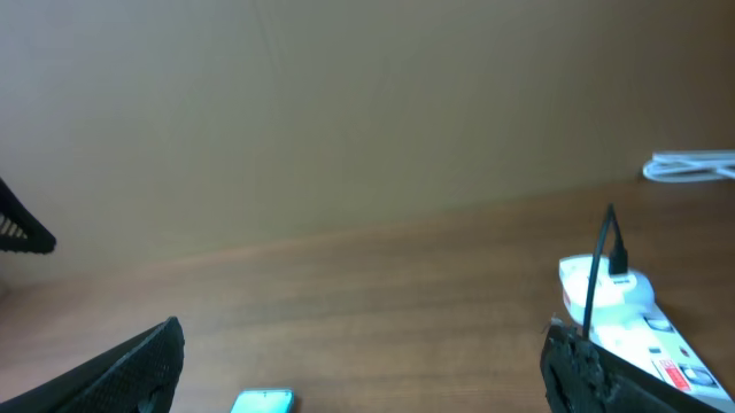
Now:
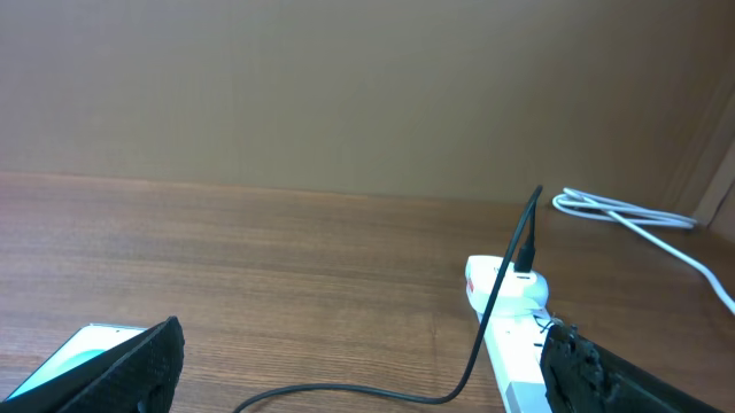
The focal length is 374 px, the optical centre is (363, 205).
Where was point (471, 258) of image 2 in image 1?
[562, 263]
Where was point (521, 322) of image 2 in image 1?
[632, 328]
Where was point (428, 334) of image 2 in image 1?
[535, 353]
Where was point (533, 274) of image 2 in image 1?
[632, 276]
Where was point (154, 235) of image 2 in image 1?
[269, 299]
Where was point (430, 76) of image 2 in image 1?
[475, 88]
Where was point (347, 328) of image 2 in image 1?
[455, 360]
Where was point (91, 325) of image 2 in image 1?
[244, 392]
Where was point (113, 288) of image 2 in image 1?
[250, 355]
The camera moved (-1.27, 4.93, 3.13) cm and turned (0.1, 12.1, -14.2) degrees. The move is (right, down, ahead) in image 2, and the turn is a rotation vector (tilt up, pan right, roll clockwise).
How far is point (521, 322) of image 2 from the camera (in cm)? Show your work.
Same point in image 1: (632, 328)
Lens distortion: small
With the camera's turn undone = (632, 328) rotated by (-0.1, -12.1, 14.2) degrees = (495, 362)
Shift in y = 362 - 322 = 40 px
Pixels from centre = 362 - 205 = 157 px
Depth = (focal length * move down - pixels from centre * move ahead) / shift = (374 * 4.93 - 157 * 3.13) / 40 = (1843.82 - 491.41) / 40 = 1352.41 / 40 = 33.8 cm
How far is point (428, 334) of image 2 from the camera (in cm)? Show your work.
Same point in image 1: (535, 353)
Lens distortion: small
With the camera's turn undone = (535, 353) rotated by (-0.1, -12.1, 14.2) degrees = (409, 371)
Shift in y = 371 - 334 = 37 px
Pixels from centre = 371 - 205 = 166 px
Depth = (focal length * move down - pixels from centre * move ahead) / shift = (374 * 4.93 - 166 * 3.13) / 37 = (1843.82 - 519.58) / 37 = 1324.24 / 37 = 35.8 cm
